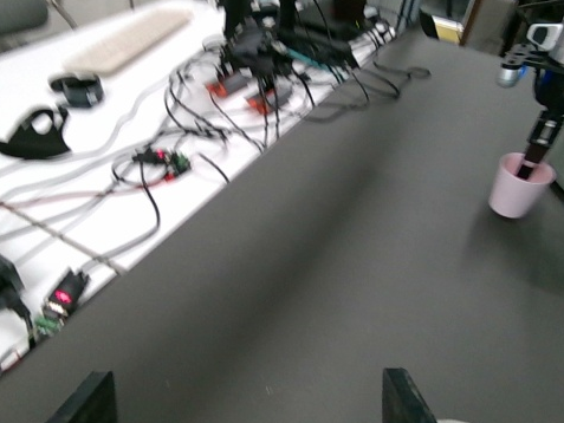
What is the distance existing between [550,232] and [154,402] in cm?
65.1

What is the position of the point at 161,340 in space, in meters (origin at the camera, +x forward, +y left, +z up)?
(0.533, 0.142, -0.152)

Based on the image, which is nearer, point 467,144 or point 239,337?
point 239,337

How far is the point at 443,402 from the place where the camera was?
0.503m

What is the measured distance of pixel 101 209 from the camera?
696 millimetres

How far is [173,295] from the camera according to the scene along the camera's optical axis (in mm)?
583

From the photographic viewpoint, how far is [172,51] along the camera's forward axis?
115.2cm

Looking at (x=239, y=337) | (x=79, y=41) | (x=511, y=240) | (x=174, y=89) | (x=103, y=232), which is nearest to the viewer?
(x=239, y=337)

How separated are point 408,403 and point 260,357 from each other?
0.425 meters

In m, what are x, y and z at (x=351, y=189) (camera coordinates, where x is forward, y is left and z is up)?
(0.780, -0.118, 0.037)

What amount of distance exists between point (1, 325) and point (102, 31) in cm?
92.9

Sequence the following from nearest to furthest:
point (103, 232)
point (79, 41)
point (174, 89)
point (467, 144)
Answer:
point (103, 232), point (467, 144), point (174, 89), point (79, 41)

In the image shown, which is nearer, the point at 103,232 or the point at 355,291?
the point at 355,291

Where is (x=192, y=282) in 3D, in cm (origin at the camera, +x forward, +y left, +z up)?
(60.1, 11.9, -9.5)

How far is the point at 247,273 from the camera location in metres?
0.622

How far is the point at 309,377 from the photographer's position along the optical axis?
1.683ft

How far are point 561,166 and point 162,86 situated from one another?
80.5 cm

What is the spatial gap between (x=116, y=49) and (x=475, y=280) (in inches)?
37.05

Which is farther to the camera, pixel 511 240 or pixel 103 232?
pixel 511 240

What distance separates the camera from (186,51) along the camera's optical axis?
116.0 cm

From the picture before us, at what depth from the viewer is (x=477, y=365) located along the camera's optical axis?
542mm

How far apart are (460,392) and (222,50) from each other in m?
0.879

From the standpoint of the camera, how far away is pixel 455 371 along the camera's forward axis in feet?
1.752
